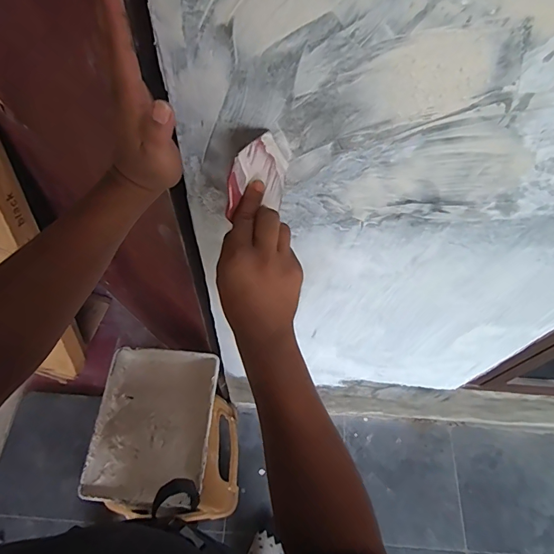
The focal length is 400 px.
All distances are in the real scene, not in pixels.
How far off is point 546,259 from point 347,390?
2.481 ft

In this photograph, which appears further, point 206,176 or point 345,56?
point 206,176

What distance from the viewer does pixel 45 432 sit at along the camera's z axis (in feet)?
4.501

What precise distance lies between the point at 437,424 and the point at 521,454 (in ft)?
0.953

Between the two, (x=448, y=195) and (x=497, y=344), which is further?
(x=497, y=344)

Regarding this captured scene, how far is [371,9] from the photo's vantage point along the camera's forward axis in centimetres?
30.8

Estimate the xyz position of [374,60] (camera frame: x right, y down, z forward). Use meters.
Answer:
(0.084, -0.185, 0.341)

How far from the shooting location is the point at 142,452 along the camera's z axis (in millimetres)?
941

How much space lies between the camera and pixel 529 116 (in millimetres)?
374

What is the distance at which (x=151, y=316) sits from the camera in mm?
1353

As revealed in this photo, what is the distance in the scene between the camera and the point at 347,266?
2.027 feet

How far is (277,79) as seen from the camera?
36.4 cm

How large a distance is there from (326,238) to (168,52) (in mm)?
304

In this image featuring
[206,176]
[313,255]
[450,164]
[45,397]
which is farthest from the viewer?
[45,397]

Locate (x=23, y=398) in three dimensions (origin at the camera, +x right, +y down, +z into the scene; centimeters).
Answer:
(-90.1, 43.2, 141.9)

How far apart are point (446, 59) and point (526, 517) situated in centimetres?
149.8

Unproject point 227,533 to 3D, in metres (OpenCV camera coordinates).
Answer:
(-0.157, 0.804, 1.253)

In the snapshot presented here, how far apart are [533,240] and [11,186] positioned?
116.1 cm

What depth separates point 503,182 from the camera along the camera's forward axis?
1.462 ft

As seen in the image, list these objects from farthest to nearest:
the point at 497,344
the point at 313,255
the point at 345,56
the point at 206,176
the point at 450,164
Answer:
the point at 497,344, the point at 313,255, the point at 206,176, the point at 450,164, the point at 345,56

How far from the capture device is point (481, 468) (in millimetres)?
1372

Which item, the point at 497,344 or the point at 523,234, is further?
the point at 497,344

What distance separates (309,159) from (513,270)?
367 millimetres
